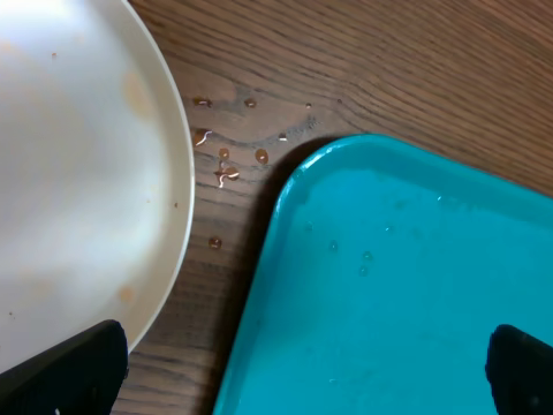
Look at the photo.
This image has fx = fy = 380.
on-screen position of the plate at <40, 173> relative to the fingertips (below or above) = above
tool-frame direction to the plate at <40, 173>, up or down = up
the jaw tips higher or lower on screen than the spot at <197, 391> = higher
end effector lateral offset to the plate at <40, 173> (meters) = 0.101 to the left
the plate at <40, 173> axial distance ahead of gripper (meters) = 0.062
